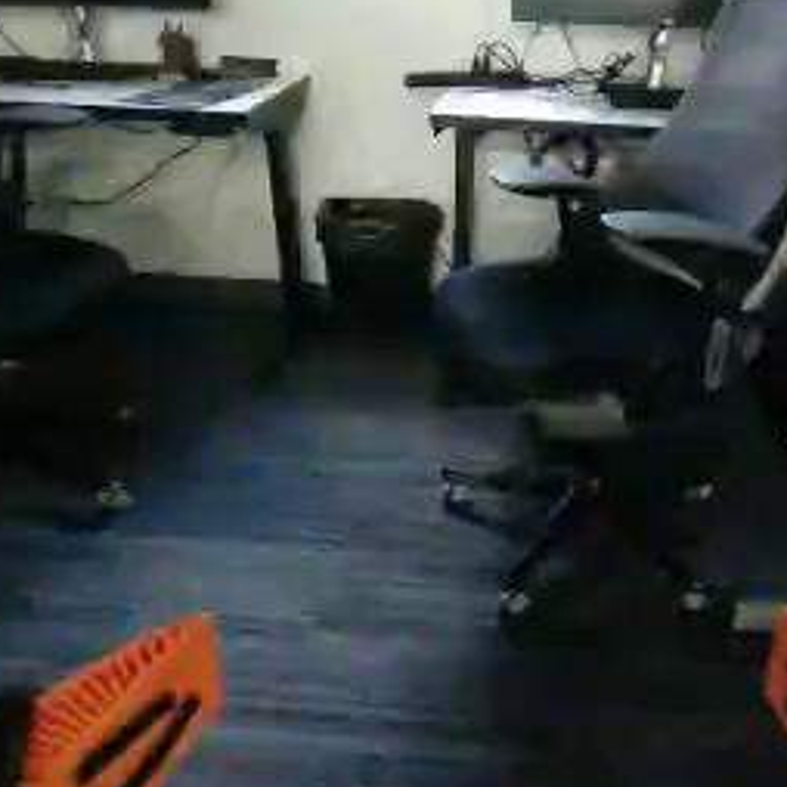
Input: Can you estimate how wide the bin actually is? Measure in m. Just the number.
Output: 0.33
